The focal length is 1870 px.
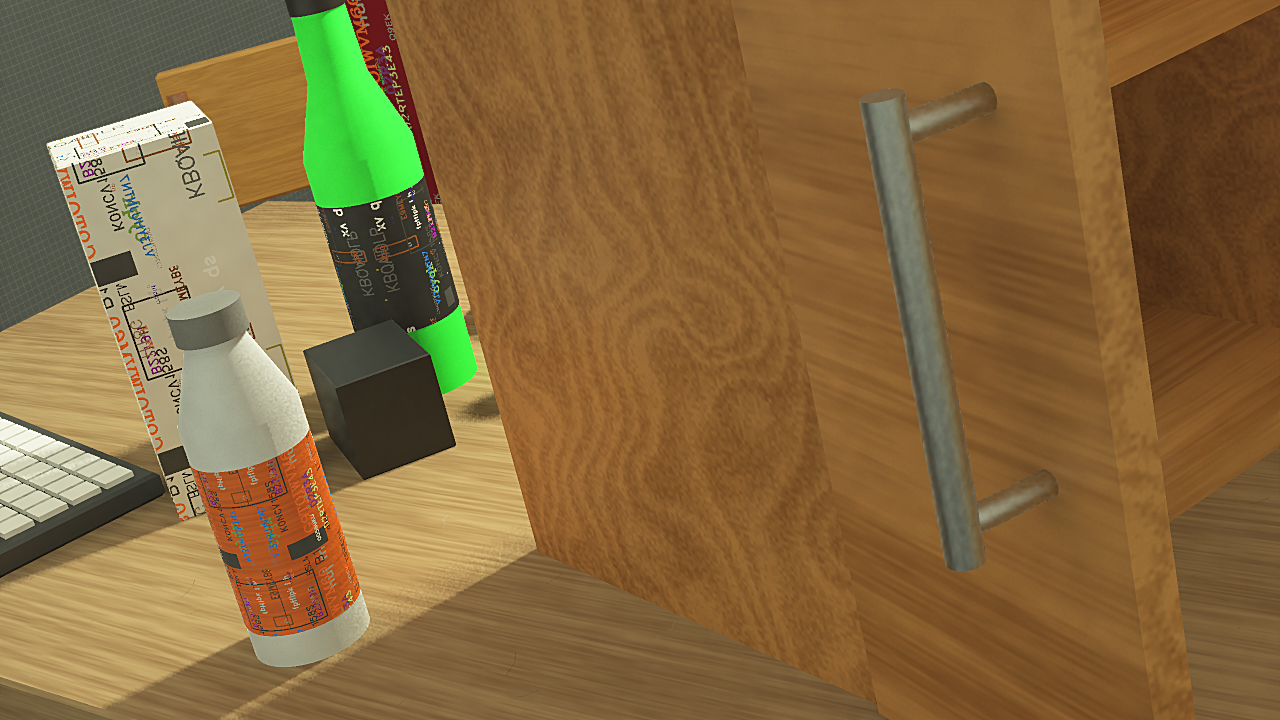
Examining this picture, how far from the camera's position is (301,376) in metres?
1.101

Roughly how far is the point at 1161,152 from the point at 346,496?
420 millimetres

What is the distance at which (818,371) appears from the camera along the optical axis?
588 mm

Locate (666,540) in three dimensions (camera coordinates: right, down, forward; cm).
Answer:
(1.0, 7.0, 72.5)

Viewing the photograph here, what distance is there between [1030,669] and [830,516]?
106mm

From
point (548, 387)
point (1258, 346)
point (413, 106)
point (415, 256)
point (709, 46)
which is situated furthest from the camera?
point (413, 106)

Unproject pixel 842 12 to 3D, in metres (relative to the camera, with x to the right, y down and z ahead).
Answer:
(0.054, -0.093, 0.501)

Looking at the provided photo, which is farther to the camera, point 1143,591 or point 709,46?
point 709,46

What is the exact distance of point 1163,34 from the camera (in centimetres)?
67.1

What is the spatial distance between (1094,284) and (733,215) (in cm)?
17.5

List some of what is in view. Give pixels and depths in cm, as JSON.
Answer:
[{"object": "bottle", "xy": [263, 488], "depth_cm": 74.4}]

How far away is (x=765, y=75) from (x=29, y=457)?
621 millimetres

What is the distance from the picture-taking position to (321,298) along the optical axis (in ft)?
4.047

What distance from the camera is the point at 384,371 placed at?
3.035ft

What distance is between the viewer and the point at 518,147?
69.5 cm

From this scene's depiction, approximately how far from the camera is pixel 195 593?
85.9 centimetres

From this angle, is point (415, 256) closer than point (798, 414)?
No

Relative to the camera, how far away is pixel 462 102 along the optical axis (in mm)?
714
